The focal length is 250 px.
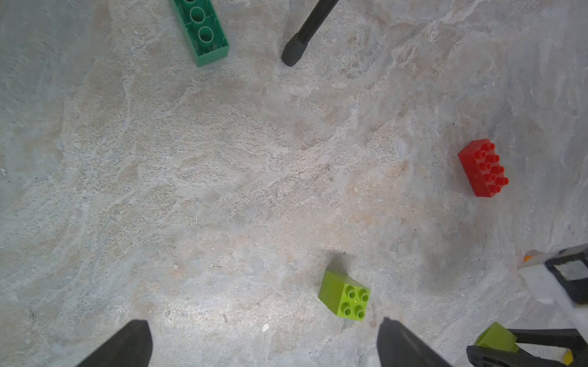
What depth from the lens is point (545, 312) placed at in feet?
1.365

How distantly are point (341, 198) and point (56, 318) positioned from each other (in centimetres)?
28.2

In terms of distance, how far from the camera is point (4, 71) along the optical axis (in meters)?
0.167

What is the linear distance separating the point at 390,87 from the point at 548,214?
0.317 m

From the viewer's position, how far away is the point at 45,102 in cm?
17.7

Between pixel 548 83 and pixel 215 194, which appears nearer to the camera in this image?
pixel 215 194

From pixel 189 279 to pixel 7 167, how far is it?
16.7 centimetres

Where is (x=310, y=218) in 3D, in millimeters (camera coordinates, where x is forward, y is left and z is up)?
(266, -16, -35)

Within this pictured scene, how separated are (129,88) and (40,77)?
6.4 cm

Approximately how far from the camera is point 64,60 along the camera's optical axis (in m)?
0.181

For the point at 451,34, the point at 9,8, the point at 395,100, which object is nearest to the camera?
the point at 9,8

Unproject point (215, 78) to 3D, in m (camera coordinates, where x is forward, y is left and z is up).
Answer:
(0.225, 0.074, 0.091)

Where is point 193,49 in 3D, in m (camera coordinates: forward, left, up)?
(0.202, 0.086, 0.105)

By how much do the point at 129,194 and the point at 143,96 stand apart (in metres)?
0.081

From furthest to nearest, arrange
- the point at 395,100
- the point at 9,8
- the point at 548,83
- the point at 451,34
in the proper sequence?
the point at 548,83
the point at 451,34
the point at 395,100
the point at 9,8

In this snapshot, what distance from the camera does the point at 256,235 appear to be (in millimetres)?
245

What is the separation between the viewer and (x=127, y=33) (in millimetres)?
197

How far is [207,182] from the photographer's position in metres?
0.225

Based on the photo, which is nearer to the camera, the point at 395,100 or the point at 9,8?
the point at 9,8

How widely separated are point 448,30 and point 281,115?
233 millimetres

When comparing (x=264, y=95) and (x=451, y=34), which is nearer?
(x=264, y=95)

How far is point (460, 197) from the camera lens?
0.342 m

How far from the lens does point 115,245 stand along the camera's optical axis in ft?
0.650
